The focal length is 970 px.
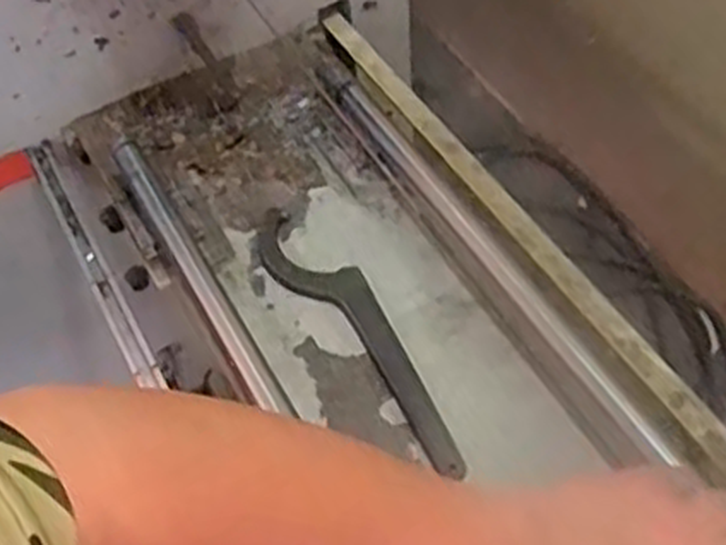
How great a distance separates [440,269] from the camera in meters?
0.89

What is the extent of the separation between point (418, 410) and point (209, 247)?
10.29 inches

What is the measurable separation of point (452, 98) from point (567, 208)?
1.085 ft

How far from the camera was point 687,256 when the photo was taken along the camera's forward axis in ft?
5.33

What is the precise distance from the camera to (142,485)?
0.33 m

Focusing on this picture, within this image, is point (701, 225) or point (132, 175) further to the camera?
point (701, 225)

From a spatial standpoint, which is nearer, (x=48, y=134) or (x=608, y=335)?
(x=608, y=335)

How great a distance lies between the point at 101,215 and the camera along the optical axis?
3.739 feet

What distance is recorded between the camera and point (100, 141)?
40.19 inches

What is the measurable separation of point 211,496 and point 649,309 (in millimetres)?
1368

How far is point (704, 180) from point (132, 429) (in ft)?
4.52

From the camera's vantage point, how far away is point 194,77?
42.34 inches

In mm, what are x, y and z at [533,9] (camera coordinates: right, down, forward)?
(309, -477, 1771)

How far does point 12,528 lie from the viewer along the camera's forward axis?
281mm

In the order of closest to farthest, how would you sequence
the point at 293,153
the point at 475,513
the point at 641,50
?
the point at 475,513, the point at 293,153, the point at 641,50

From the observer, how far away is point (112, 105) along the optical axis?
1057 mm

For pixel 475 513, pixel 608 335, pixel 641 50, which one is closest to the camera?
pixel 475 513

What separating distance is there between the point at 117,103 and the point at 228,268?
274 mm

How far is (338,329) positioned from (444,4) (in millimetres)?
1224

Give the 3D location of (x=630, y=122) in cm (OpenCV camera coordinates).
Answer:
(44.9, -25.1, 164.3)

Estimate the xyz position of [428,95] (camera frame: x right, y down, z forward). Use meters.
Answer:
(0.134, -0.360, 1.974)

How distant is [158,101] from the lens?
1.05m
